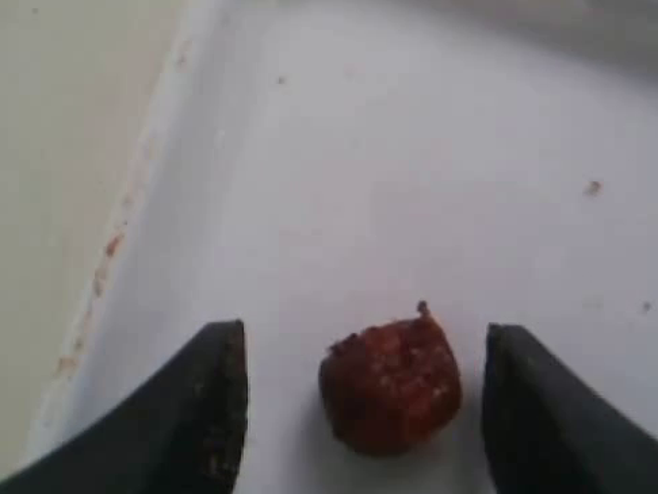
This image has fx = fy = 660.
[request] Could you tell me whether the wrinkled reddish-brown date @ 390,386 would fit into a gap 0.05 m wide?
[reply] Yes.
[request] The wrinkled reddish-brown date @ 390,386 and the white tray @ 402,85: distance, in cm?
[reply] 6
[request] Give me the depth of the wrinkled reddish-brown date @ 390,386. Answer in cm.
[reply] 11
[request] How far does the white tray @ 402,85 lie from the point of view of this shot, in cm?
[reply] 14
